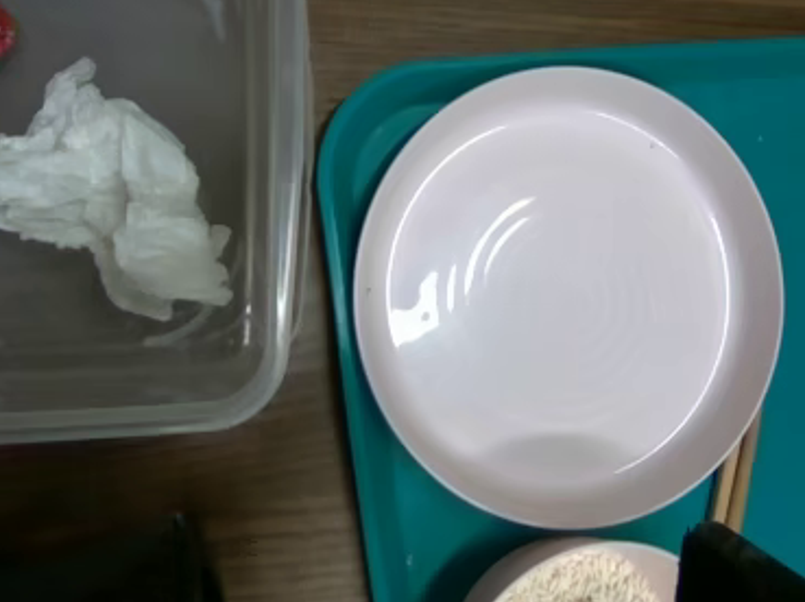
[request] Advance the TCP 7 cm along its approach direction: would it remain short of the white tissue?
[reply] Yep.
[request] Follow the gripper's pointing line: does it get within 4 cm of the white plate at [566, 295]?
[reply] Nope.
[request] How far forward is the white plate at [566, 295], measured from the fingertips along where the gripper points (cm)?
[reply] 20.1
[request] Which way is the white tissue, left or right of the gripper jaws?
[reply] left
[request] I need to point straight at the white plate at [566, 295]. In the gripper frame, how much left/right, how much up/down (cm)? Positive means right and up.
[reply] [+5.3, -6.0]
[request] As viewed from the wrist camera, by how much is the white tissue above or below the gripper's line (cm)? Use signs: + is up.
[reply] +0.5
